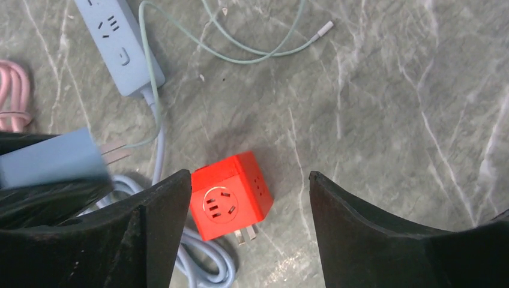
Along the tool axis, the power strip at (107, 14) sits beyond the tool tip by 7.6 inches.
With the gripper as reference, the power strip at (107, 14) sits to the left.
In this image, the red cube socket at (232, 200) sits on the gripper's left.
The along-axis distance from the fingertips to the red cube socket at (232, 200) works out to 0.8 inches.
